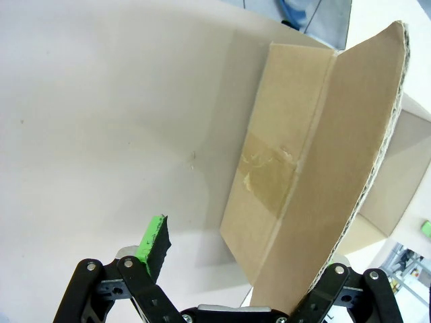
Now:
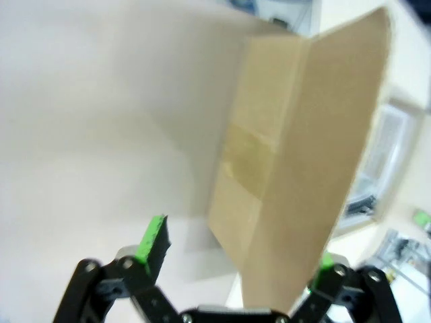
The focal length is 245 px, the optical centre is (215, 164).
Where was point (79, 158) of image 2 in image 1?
[90, 167]
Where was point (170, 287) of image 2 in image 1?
[179, 299]
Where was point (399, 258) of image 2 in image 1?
[403, 269]
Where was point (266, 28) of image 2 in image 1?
[288, 37]
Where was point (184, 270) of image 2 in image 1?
[194, 282]
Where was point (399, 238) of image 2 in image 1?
[404, 250]
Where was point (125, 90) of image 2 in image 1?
[142, 97]
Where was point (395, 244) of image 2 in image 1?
[401, 255]
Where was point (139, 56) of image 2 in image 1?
[158, 62]
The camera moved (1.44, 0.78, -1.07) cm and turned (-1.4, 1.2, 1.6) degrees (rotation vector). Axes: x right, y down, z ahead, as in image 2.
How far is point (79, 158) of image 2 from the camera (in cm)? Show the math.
In image 1: (90, 167)
Lens distortion: too large to triangulate
Depth by eye ≈ 23.8 cm
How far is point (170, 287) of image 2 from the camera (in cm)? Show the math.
In image 1: (179, 299)
Lens distortion: too large to triangulate
Depth by eye ≈ 37.7 cm
